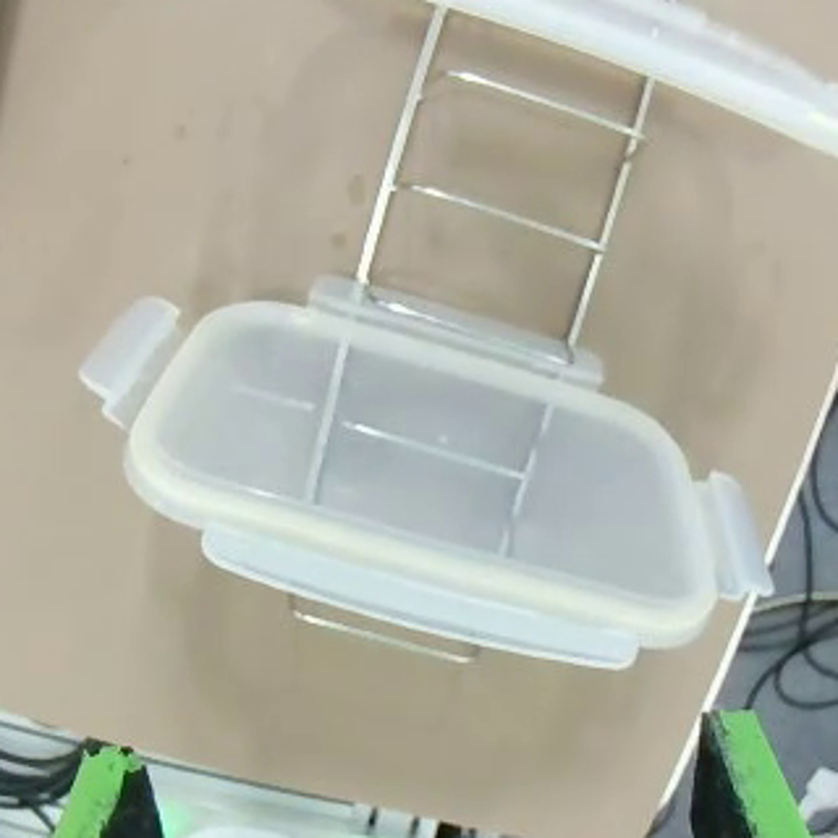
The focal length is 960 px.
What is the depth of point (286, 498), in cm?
25.8
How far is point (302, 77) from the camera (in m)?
0.353
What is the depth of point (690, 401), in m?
0.401
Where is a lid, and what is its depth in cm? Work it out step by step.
Location: (409, 480)
Endpoints: (85, 376), (765, 587)
Apparent size = √((765 - 85)² + (587 - 376)²) = 712 px
Physical size ≈ 22.9 cm
Distance from the camera = focal length × physical size / apparent size = 960 × 22.9 / 712 = 30.9 cm
